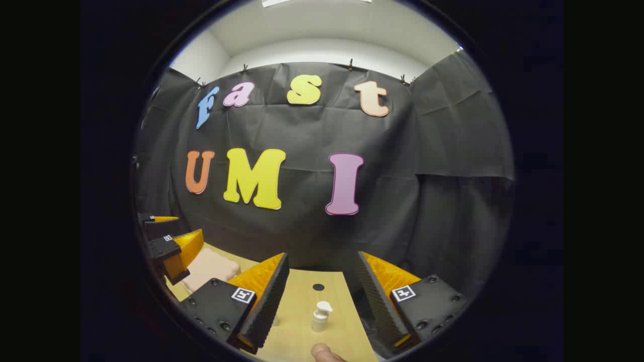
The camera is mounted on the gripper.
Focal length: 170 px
Prompt: Depth estimate for the spot at pixel (293, 170), please. (in inches) Format: JSON
Response: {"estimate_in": 29.1}

Prompt: What's the 3D distance the spot at pixel (212, 177) to the spot at pixel (374, 252), in inches? Format: JSON
Response: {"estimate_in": 40.5}

Prompt: Let me know the depth of the spot at pixel (212, 177). (in inches) Format: JSON
Response: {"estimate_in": 29.7}

Prompt: How far off is the spot at pixel (454, 143) from the spot at pixel (356, 107), in inches? Format: JSON
Response: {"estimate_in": 23.3}

Prompt: How far apart are the spot at pixel (293, 170) and the spot at pixel (292, 108) in real space, point to point, in inches? Format: JSON
Response: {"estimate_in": 15.7}

